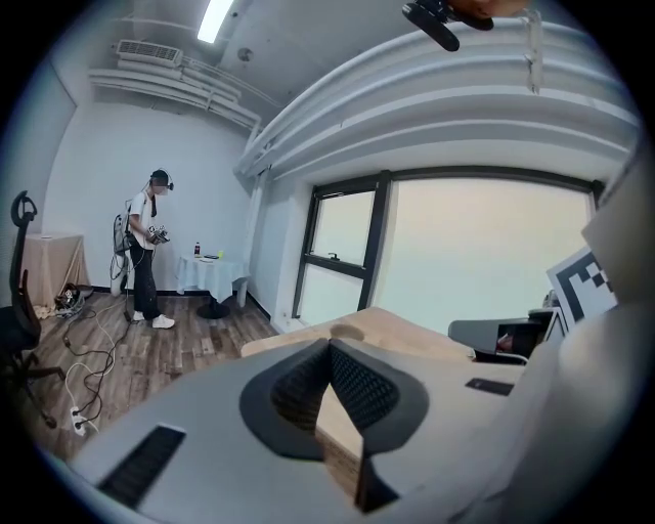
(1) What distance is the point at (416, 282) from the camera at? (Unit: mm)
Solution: 1025 millimetres
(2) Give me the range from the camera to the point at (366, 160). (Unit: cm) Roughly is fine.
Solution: 105 centimetres
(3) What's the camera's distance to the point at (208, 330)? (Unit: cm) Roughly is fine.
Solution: 132 centimetres
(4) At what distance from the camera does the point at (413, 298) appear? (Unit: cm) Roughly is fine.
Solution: 102 centimetres
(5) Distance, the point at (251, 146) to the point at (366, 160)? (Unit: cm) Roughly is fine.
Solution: 124 centimetres
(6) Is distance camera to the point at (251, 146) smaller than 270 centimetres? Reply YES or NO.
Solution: YES
